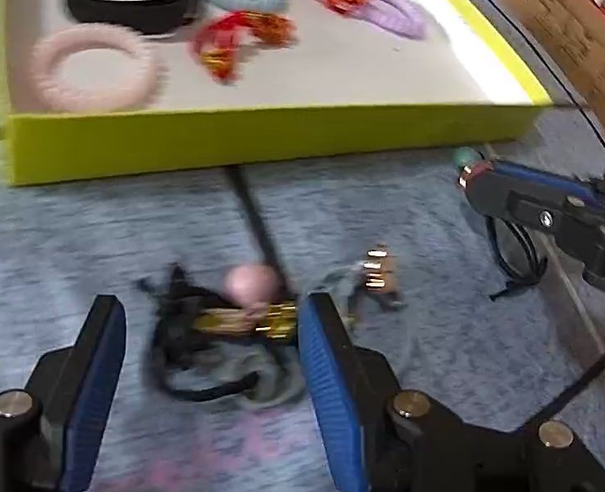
The spot at pixel (x=392, y=117) is at a depth of 198 millimetres.
In the real scene, the spot at pixel (x=355, y=0) and the spot at pixel (x=63, y=192) are separated by 206 millimetres, point to point.
Checking the spot at pixel (x=355, y=0) against the spot at pixel (x=512, y=427), the one with less depth is the spot at pixel (x=512, y=427).
